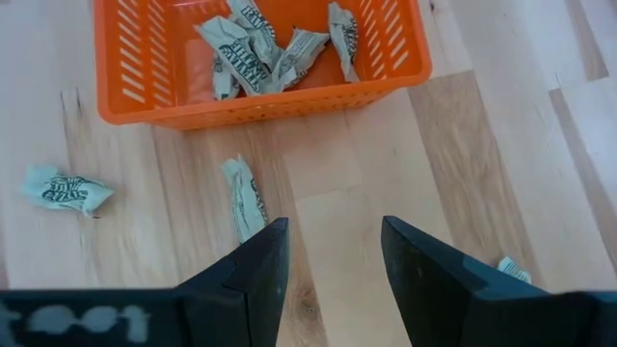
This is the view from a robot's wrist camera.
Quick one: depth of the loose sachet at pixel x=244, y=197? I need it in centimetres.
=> 17.8 cm
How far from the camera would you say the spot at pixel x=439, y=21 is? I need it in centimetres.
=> 21.0 cm
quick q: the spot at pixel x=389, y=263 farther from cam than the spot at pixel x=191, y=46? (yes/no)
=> no
